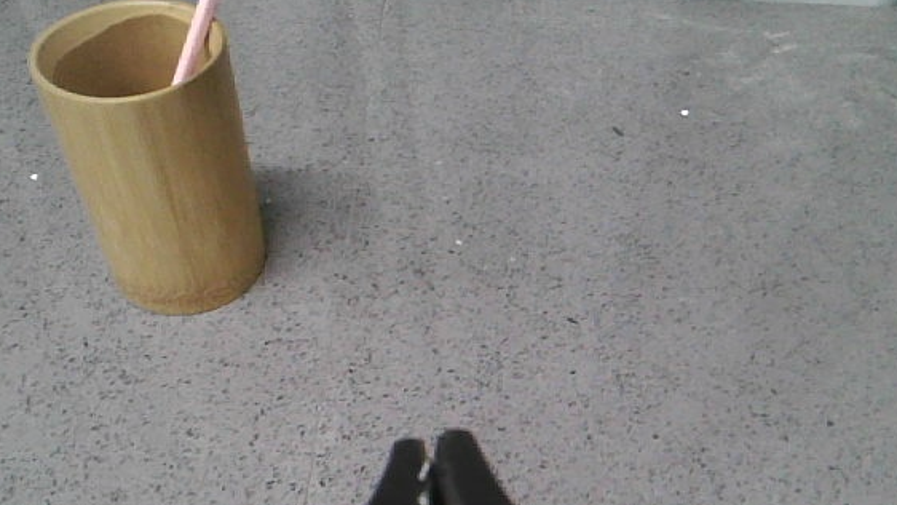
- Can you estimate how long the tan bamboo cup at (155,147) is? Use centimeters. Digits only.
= 14.8
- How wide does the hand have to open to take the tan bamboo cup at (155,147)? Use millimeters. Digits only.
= 76
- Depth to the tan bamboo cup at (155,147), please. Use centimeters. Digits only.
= 32.0
